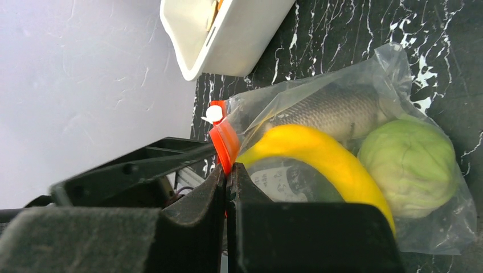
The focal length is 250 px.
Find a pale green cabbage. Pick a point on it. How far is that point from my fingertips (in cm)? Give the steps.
Where the fingertips would meet: at (228, 167), depth: about 14.9 cm
Pale green cabbage: at (406, 152), depth: about 22.5 cm
Forward = object depth - fingertip depth = 22.5 - 14.9 = 7.6 cm
Right of the fingertips: about 16.0 cm
Down from the fingertips: about -0.5 cm
Distance = sqrt(forward^2 + right^2 + down^2) = sqrt(7.6^2 + 16.0^2 + (-0.5)^2) = 17.7 cm
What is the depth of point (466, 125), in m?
0.260
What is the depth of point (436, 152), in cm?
22.2
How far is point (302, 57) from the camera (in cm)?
44.0
